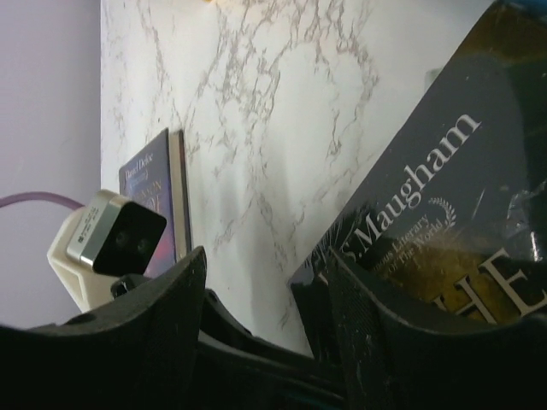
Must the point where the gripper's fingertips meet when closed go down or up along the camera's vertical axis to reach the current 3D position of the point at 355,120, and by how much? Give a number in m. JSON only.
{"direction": "up", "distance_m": 0.066}

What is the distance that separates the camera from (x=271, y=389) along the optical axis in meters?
0.137

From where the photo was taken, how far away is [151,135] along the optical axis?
394 millimetres

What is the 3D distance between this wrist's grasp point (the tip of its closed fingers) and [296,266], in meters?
0.063

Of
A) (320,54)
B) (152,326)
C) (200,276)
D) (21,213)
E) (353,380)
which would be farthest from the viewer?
(21,213)

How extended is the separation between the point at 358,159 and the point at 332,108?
3.6 centimetres

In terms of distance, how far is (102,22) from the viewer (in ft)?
1.909

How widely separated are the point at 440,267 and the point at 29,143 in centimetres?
67.4

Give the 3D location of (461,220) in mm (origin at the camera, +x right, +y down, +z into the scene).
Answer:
(60, 5, 105)

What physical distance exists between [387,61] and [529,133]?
88 mm

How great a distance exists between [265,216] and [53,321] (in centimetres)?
53.8

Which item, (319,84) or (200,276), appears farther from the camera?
(319,84)

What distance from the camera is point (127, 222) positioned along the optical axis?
18.5 cm

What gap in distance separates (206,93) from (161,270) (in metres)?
0.169

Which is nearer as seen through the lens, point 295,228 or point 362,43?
point 362,43

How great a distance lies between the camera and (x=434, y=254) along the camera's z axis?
0.112 meters

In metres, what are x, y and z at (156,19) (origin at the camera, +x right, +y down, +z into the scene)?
(-0.136, -0.220, 0.390)

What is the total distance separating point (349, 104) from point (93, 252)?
0.156 meters

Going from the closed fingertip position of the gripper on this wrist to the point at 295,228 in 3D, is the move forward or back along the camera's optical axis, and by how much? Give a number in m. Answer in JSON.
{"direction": "forward", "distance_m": 0.059}

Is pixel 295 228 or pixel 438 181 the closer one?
pixel 438 181

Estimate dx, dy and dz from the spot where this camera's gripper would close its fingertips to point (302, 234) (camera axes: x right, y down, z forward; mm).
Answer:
(21, -3, 54)

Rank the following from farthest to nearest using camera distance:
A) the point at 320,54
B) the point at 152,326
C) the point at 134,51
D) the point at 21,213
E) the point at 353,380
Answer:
the point at 21,213, the point at 134,51, the point at 320,54, the point at 353,380, the point at 152,326

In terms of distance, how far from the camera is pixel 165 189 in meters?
0.315

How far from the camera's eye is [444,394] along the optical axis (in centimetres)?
5.5

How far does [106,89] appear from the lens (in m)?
0.554

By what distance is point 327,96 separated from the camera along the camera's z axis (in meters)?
0.190

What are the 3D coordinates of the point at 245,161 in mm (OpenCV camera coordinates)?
(-20, -33, 249)
